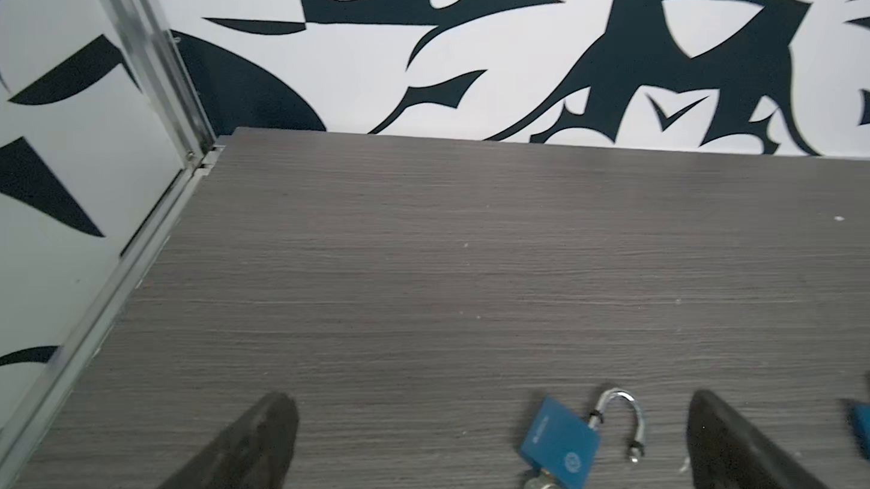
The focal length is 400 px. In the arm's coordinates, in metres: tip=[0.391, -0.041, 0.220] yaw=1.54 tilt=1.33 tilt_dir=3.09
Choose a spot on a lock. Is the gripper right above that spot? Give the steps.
Lock: pixel (560, 446)
Going straight down, the gripper lands: below the picture
Gap right in the picture ≈ 0.068 m
Gap up in the picture ≈ 0.059 m
Picture right, in the arm's axes = (cos(yaw), sin(yaw)) = (cos(1.54), sin(1.54)) = (0.031, 1.000)
Picture up, in the arm's axes = (-sin(yaw), cos(yaw)) = (-1.000, 0.031)
Move = gap right × picture right + gap up × picture up = 0.068 × (0.031, 1.000) + 0.059 × (-1.000, 0.031) = (-0.057, 0.070) m
New position = tip + move = (0.391, -0.041) + (-0.057, 0.070) = (0.334, 0.029) m
Distance to move = √((-0.057)² + 0.070²) = 0.090 m
Lined up (within 0.02 m)? 0.090 ≥ 0.02, so no
